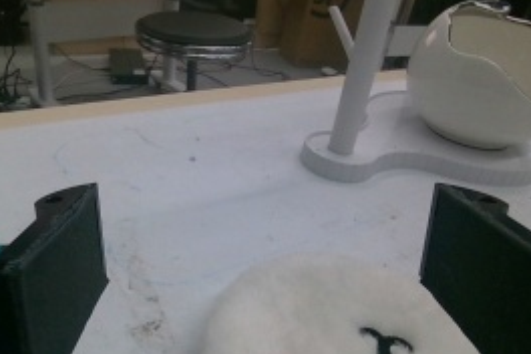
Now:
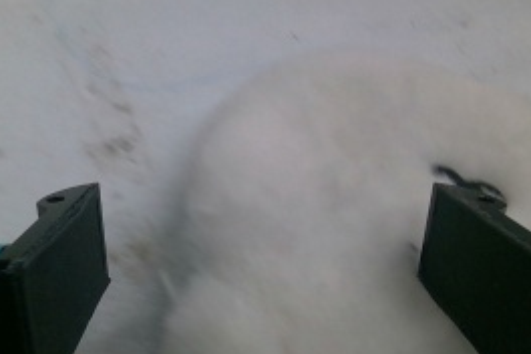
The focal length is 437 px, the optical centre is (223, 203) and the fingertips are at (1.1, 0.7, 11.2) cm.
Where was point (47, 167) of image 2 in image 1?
[104, 345]
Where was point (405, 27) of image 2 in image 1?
[350, 223]
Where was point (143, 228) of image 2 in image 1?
out of view
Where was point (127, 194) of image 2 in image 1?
out of view
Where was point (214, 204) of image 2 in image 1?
out of view
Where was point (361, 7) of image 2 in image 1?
[317, 210]
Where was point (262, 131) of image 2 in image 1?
[249, 310]
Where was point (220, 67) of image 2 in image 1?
[218, 265]
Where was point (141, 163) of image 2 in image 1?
[167, 338]
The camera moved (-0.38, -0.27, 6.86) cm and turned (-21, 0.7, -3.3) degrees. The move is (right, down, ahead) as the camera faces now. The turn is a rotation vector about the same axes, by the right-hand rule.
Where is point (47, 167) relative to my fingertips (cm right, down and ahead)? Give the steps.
In image 1: (104, 345)
Lens distortion: small
Corrected for the turn = (104, 345) rotated by (21, -0.7, 3.3) degrees = (101, 174)
Shift in x = 101 − 47 = 54 px
Pixels from centre = 101 − 223 = -122 px
Depth = (focal length × move right − pixels from centre × move ahead) ÷ shift = (437 × (-0.38) − (-122) × 6.86) ÷ 54 = (-166.06 − (-836.92)) ÷ 54 = 670.86 ÷ 54 = 12.4 cm
Right of the camera = (x − centre x) × depth ÷ focal length = (47 − 223) × 12.4 ÷ 437 = -5.0 cm
Down from the camera = (y − centre y) × depth ÷ focal length = (167 − 203) × 12.4 ÷ 437 = -1.0 cm
From the fingertips = (right, down, depth) − fingertips = (-5.0, -1.0, 12.4) − (1.1, 0.7, 11.2) = (-6.1, -1.7, 1.2) cm
Between the fingers? no
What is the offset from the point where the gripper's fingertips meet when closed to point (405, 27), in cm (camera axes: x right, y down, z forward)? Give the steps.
In image 1: (350, 223)
Lens distortion: small
Corrected for the turn = (350, 223) rotated by (21, -0.7, 3.3) degrees = (354, 66)
Shift in x = 354 − 405 = -51 px
Pixels from centre = 354 − 223 = 131 px
Depth = (focal length × move right − pixels from centre × move ahead) ÷ shift = (437 × (-0.38) − 131 × 6.86) ÷ (-51) = (-166.06 − 898.66) ÷ (-51) = -1064.72 ÷ (-51) = 20.9 cm
Right of the camera = (x − centre x) × depth ÷ focal length = (405 − 223) × 20.9 ÷ 437 = 8.7 cm
Down from the camera = (y − centre y) × depth ÷ focal length = (27 − 203) × 20.9 ÷ 437 = -8.4 cm
From the fingertips = (right, down, depth) − fingertips = (8.7, -8.4, 20.9) − (1.1, 0.7, 11.2) = (7.6, -9.1, 9.7) cm
Between the fingers? no
